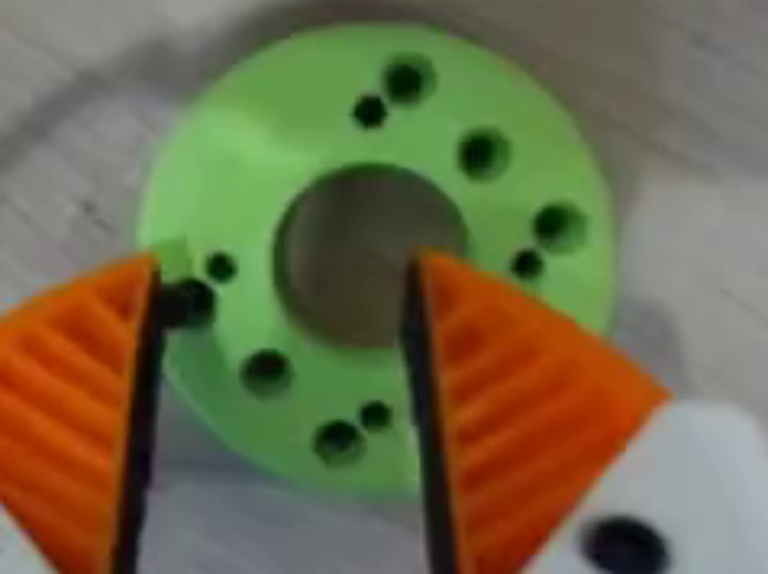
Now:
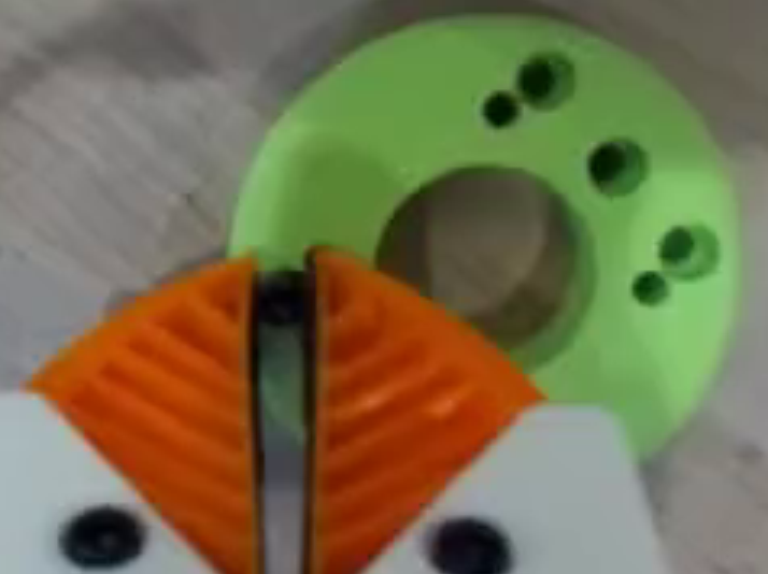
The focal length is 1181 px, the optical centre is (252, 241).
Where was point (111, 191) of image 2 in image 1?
[10, 202]
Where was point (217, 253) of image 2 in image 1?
[117, 256]
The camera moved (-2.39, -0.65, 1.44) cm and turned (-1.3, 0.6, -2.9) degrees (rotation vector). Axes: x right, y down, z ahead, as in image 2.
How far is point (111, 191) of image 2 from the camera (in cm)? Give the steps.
In image 1: (10, 202)
Lens distortion: small
Corrected for the turn = (10, 202) rotated by (1.3, -0.6, 2.9) degrees = (0, 162)
Shift in x = 0 - 111 = -111 px
Pixels from centre = 0 - 252 = -252 px
Depth = (focal length × move right - pixels from centre × move ahead) / shift = (1181 × (-2.39) - (-252) × 1.44) / (-111) = (-2822.59 - (-362.88)) / (-111) = -2459.71 / (-111) = 22.2 cm
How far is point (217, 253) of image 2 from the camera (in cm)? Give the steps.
In image 1: (117, 256)
Lens distortion: small
Corrected for the turn = (117, 256) rotated by (1.3, -0.6, 2.9) degrees = (105, 222)
Shift in x = 105 - 217 = -112 px
Pixels from centre = 105 - 252 = -147 px
Depth = (focal length × move right - pixels from centre × move ahead) / shift = (1181 × (-2.39) - (-147) × 1.44) / (-112) = (-2822.59 - (-211.68)) / (-112) = -2610.91 / (-112) = 23.3 cm
